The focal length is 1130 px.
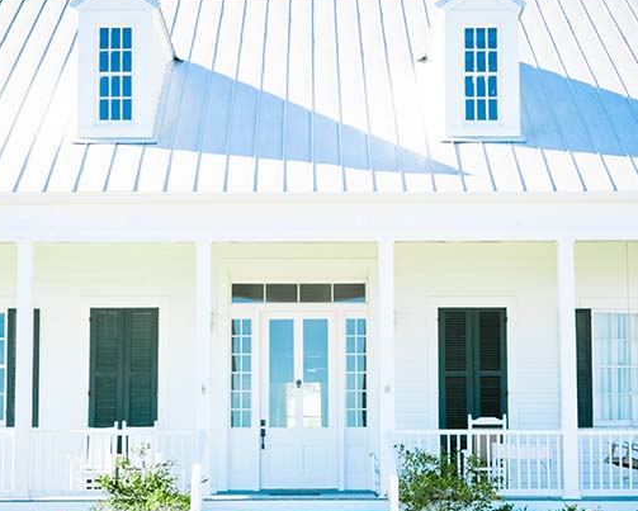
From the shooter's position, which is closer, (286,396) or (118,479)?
(118,479)

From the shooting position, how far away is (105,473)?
13818 mm

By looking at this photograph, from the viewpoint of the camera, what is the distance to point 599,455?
15132mm

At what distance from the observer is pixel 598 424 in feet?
53.1

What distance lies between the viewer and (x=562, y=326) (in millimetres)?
14142

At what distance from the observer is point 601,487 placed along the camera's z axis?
46.2ft

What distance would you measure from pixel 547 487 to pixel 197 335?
4.88 m

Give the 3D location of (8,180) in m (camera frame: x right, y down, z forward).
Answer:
(-4.03, -0.97, 14.58)

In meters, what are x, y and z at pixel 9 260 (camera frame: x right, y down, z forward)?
(-4.51, 0.07, 16.34)

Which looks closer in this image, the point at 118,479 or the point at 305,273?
the point at 118,479

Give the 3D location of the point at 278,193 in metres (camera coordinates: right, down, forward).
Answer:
(-0.51, -0.78, 14.30)

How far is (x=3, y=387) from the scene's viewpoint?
15987 mm

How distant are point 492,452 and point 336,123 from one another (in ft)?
16.6

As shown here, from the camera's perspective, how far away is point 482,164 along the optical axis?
15.2 metres

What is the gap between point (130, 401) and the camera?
15.8m

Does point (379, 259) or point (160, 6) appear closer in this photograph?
point (379, 259)

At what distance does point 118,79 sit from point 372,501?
6.87m

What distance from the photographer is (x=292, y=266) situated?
53.9 feet

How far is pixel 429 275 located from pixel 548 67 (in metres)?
3.81

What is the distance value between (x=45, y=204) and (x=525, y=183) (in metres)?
6.20

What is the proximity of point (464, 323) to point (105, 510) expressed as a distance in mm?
5798
